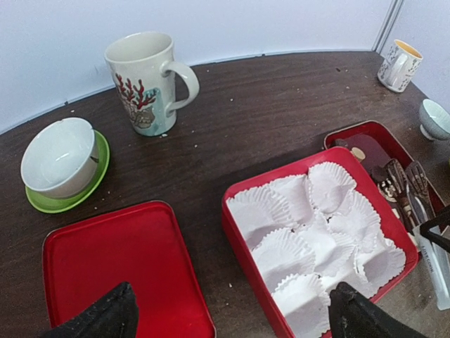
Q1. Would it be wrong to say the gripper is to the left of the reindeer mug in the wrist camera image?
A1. yes

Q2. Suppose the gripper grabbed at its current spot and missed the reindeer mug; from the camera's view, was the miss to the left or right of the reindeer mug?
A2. right

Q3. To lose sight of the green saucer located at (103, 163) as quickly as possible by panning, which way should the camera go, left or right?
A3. right

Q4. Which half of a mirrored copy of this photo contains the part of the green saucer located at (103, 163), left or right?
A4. right

